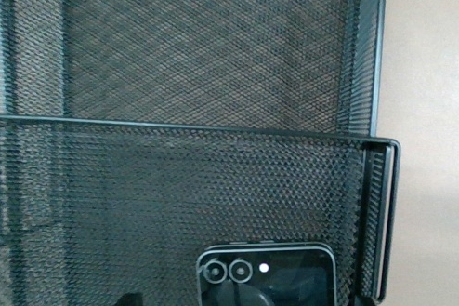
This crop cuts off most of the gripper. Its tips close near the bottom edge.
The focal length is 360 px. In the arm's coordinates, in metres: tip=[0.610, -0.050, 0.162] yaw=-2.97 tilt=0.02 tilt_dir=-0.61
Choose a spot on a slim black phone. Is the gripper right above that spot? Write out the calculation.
Slim black phone: pixel (267, 293)
Spot straight below the gripper: (255, 285)
Gap right in the image ≈ 0.006 m
Gap up in the image ≈ -0.003 m
Image right, in the arm's axes = (cos(yaw), sin(yaw)) = (cos(-2.97), sin(-2.97)) = (-0.985, -0.171)
Image up, in the arm's axes = (-sin(yaw), cos(yaw)) = (0.171, -0.985)
Move = gap right × image right + gap up × image up = 0.006 × (-0.985, -0.171) + (-0.003) × (0.171, -0.985) = (-0.006, 0.002) m
New position = tip + move = (0.610, -0.050) + (-0.006, 0.002) = (0.604, -0.048) m
Distance to move = √((-0.006)² + 0.002²) = 0.006 m
Lined up (within 0.02 m)? 0.006 < 0.02, so yes
